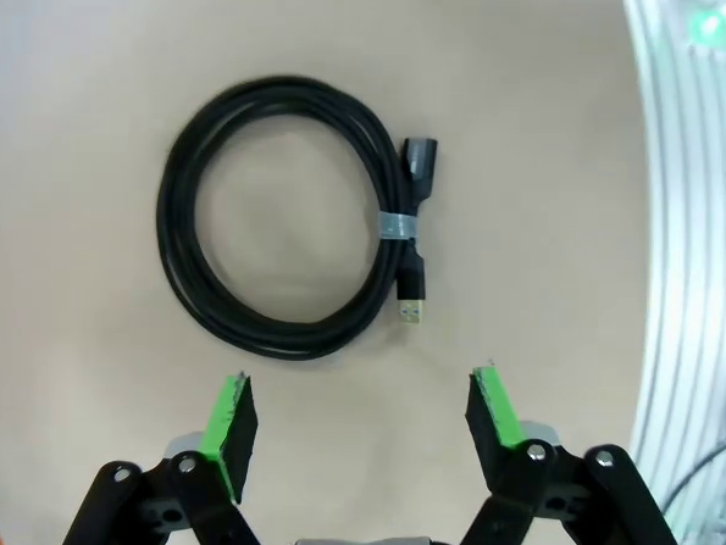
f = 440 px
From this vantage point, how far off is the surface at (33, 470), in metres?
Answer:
Approx. 0.29 m
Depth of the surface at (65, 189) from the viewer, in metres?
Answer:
Approx. 0.26 m
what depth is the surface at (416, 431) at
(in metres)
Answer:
Approx. 0.25 m
